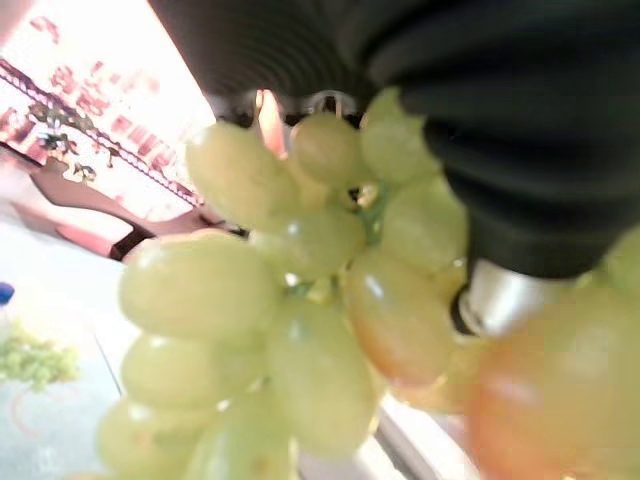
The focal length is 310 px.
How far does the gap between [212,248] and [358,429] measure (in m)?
0.051

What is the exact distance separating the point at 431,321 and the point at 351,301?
0.018 metres

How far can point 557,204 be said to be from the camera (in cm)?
4.3

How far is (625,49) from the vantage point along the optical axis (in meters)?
0.035

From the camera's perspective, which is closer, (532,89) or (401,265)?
(532,89)

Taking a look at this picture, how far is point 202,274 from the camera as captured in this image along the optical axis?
6.5 cm

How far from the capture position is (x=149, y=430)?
0.222 feet

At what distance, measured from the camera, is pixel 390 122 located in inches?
2.37

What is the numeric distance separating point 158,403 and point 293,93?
72mm

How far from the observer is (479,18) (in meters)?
0.040

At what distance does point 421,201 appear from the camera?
65 millimetres

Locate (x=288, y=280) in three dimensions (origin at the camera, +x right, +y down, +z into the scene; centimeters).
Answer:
(-1.0, 0.5, 7.6)

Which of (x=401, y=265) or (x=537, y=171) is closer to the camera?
(x=537, y=171)

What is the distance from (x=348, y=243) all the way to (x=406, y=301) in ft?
0.065

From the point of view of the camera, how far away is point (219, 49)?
53mm

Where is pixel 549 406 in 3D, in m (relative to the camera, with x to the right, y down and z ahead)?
(0.039, 0.026, 0.055)

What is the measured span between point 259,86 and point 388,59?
0.091 ft

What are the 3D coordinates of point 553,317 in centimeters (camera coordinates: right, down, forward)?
(4.1, 1.1, 5.6)

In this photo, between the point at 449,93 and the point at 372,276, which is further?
the point at 372,276

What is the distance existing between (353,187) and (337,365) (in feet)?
0.143

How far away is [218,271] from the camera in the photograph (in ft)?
0.217
